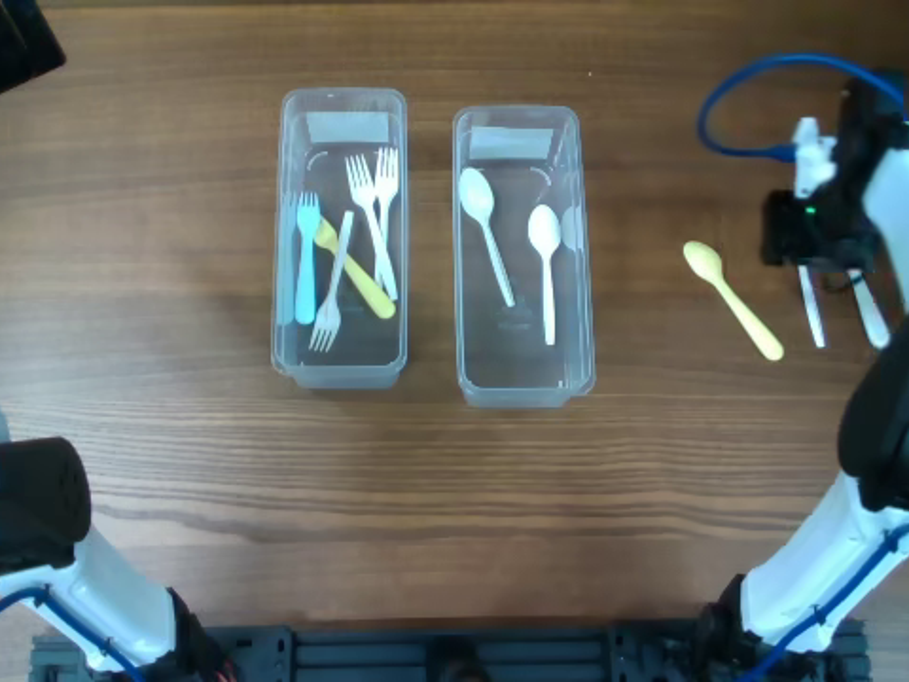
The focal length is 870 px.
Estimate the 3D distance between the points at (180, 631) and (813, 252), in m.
0.654
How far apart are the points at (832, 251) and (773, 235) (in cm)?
5.3
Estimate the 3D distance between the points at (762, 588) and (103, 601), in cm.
48.4
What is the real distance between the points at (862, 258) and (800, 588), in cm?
34.7
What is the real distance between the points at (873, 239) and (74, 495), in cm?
72.1
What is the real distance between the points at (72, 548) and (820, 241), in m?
0.664
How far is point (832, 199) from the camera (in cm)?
72.5
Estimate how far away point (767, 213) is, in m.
0.820
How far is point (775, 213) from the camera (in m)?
0.820
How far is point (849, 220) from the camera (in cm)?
72.3
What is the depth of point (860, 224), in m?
0.722
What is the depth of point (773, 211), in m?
0.820
